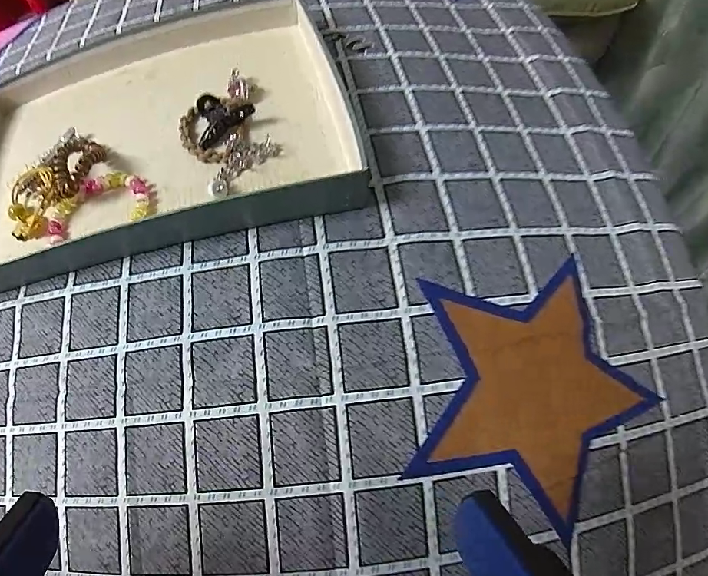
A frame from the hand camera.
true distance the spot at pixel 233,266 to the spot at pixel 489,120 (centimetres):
20.9
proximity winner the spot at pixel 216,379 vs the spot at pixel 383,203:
spot at pixel 216,379
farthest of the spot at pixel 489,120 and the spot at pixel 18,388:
spot at pixel 489,120
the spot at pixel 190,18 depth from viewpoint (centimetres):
32.8
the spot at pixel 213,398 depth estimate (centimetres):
22.9
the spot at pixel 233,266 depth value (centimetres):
26.2
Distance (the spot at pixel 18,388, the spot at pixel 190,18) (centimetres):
31.2
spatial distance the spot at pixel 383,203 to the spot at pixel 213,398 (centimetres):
15.0
